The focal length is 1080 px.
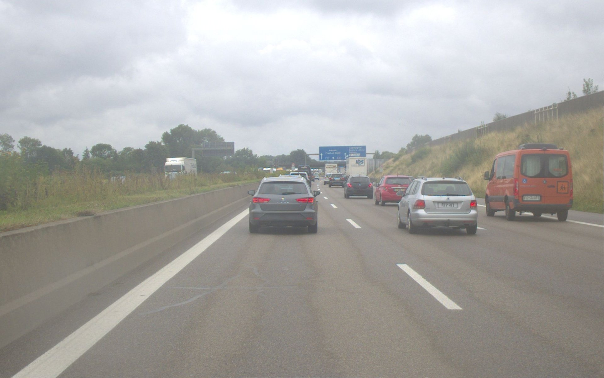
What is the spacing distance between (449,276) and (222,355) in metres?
7.89

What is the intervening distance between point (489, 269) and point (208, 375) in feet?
33.8

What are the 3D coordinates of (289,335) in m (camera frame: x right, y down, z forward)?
(-0.10, 1.41, 10.18)

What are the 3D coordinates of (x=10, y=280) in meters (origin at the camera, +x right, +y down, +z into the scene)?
(-2.57, 0.84, 9.57)

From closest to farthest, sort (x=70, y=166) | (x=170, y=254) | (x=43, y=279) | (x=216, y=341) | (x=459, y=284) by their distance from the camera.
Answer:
(x=216, y=341)
(x=43, y=279)
(x=459, y=284)
(x=170, y=254)
(x=70, y=166)

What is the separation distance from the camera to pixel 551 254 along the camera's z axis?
20897 millimetres

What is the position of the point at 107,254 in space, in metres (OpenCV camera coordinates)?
(-2.54, 0.91, 14.22)

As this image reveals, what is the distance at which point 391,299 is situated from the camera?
43.4 feet

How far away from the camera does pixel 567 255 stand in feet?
68.6

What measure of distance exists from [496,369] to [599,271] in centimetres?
936

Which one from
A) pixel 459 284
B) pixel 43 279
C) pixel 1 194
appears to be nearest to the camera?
pixel 43 279

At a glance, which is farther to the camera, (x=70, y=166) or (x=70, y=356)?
(x=70, y=166)

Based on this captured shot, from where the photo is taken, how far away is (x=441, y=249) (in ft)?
72.1

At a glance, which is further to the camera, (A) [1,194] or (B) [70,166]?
(B) [70,166]

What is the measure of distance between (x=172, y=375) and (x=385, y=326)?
3.20m

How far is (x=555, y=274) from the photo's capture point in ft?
55.7

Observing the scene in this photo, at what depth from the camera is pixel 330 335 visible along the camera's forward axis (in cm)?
1029

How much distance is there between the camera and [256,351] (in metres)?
9.25

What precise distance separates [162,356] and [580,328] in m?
4.43

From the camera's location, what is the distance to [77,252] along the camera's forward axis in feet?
40.9

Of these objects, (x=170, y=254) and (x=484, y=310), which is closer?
(x=484, y=310)

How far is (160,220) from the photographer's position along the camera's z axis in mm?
19677

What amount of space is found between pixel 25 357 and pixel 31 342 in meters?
0.76
